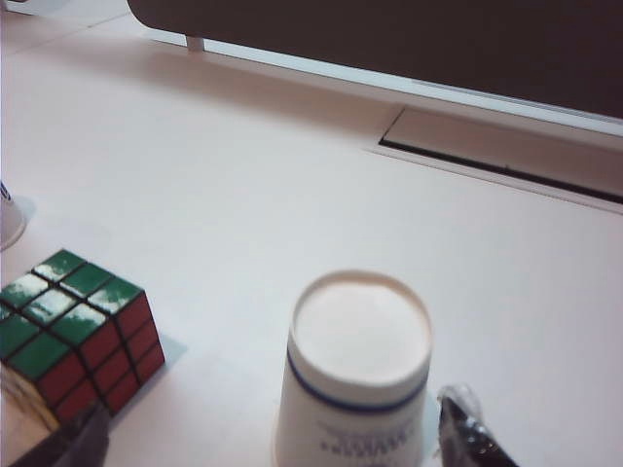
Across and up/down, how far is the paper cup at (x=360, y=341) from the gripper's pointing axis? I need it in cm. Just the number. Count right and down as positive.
(2.3, 3.3)

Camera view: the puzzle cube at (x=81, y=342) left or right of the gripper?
left

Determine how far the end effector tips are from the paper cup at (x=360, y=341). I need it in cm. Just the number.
6.6

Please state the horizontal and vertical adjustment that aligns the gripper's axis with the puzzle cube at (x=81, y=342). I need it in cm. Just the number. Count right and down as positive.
(-9.1, 5.5)

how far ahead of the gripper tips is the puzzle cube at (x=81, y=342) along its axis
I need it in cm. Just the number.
7.0

